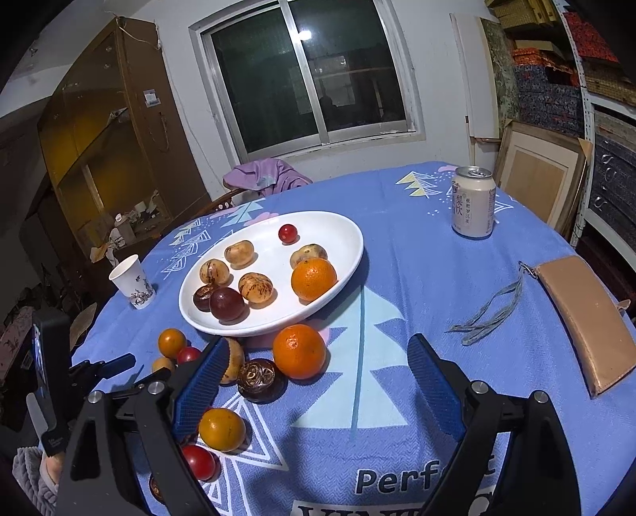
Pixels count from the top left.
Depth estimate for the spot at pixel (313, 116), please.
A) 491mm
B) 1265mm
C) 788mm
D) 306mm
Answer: B
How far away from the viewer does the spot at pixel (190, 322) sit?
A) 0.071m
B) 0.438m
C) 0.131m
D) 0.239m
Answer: D
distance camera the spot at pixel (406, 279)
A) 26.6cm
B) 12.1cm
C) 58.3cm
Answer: A
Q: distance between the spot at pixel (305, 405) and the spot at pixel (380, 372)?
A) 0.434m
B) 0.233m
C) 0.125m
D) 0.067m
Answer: D
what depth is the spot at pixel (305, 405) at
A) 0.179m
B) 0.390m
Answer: A
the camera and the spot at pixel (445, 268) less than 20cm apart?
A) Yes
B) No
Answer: B
